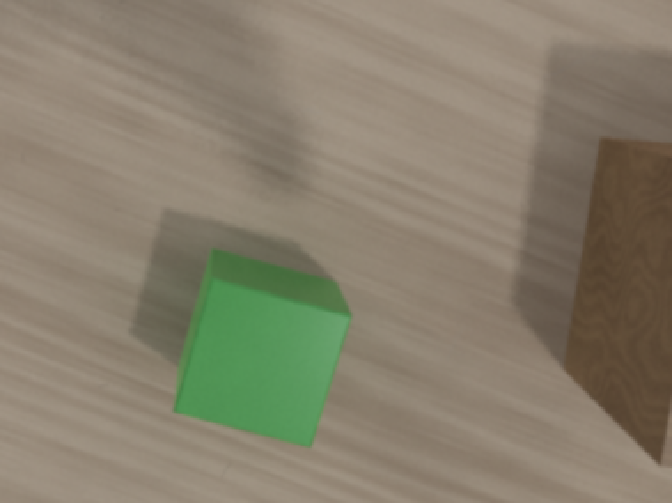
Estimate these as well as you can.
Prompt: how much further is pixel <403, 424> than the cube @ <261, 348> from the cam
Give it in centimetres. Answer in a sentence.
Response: The distance from the camera to pixel <403, 424> minus the distance to the cube @ <261, 348> comes out to 4.0 cm.

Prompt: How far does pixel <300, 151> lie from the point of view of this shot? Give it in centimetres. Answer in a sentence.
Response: The camera depth at pixel <300, 151> is 24.4 cm.

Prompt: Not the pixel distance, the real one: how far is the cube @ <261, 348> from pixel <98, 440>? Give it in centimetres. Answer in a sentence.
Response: The direct distance between the cube @ <261, 348> and pixel <98, 440> works out to 5.9 cm.

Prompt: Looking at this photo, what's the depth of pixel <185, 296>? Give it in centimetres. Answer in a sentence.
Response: From the lens, pixel <185, 296> is about 24.9 cm away.

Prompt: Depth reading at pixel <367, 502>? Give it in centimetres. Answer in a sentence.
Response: The range from the camera to pixel <367, 502> is 26.5 cm.

